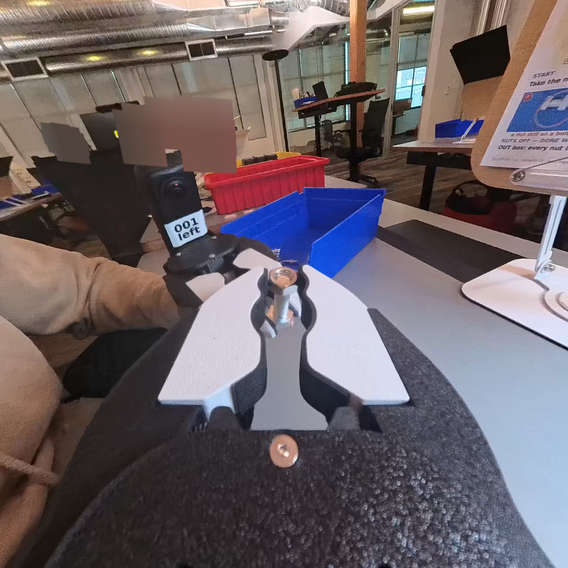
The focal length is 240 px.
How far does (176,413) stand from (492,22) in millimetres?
5856

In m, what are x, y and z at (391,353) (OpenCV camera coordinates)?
(0.034, 0.022, 0.076)

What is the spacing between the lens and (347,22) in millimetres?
4296

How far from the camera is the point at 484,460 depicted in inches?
2.03

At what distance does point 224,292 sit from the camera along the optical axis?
10.4cm

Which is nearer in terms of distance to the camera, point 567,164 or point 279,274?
point 279,274

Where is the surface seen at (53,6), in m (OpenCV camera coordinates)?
(-3.330, -4.019, 3.450)

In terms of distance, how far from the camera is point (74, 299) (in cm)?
34.0

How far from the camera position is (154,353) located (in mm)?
76

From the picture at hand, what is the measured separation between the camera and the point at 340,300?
0.100 m

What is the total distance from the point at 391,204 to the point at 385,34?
649.1 centimetres

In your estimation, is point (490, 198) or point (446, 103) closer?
point (490, 198)

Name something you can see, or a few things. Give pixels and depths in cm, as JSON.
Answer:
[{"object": "red bin", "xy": [264, 181], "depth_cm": 77.9}, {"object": "shank", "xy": [281, 302], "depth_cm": 14.5}]

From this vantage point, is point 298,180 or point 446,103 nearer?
point 298,180

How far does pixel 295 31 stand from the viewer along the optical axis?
478.4 cm

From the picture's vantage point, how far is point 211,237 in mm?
253

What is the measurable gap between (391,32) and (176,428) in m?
6.571

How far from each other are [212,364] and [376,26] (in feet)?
23.139
